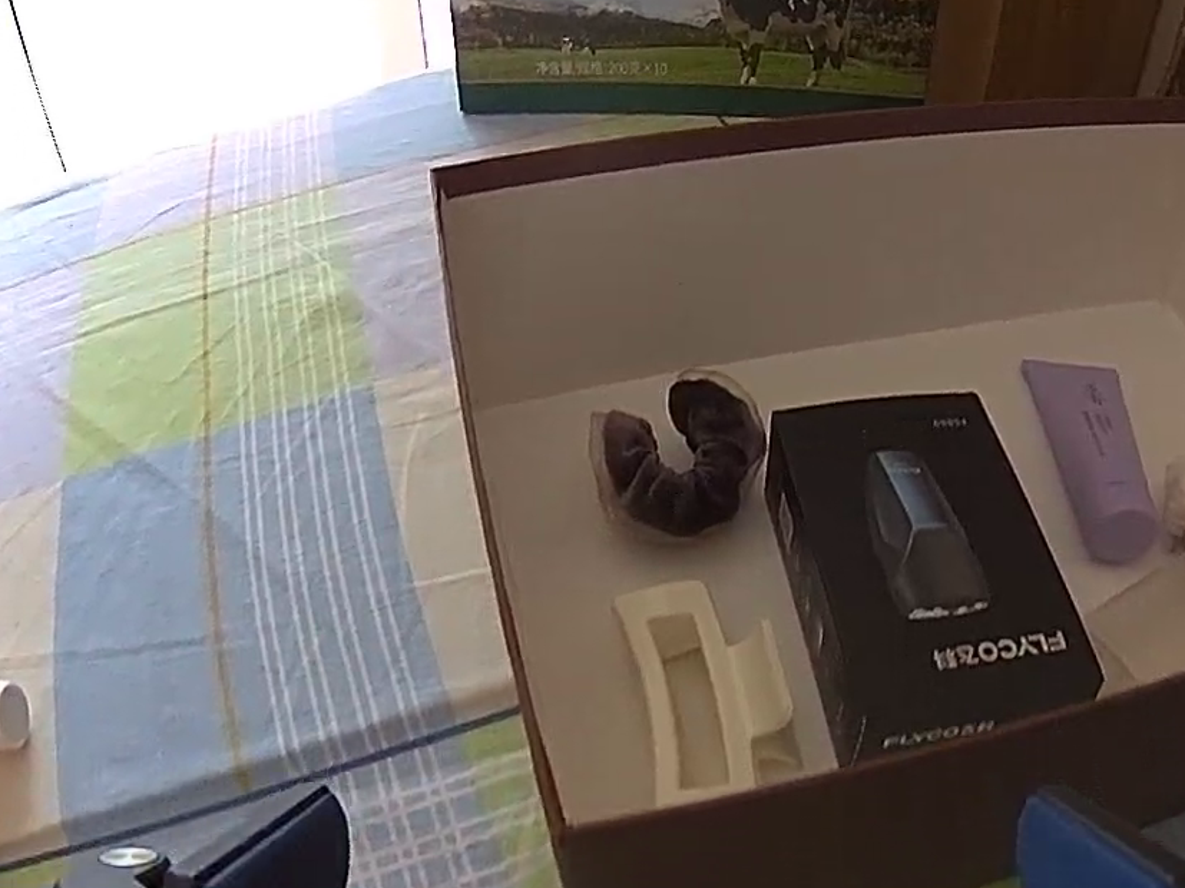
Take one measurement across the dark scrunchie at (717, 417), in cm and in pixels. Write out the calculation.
Actual size ≈ 6.0 cm
Opposite edges: (603, 497), (759, 422)
Apparent size = √((759 − 603)² + (497 − 422)²) = 173 px
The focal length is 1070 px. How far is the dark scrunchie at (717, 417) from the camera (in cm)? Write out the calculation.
Distance from the camera = focal length × actual size / apparent size = 1070 × 6.0 / 173 = 37.1 cm
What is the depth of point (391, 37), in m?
1.536
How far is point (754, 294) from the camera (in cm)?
41.6
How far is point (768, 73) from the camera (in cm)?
55.5
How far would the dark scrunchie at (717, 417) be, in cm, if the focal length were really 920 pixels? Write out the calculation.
Distance from the camera = focal length × actual size / apparent size = 920 × 6.0 / 173 = 31.9 cm
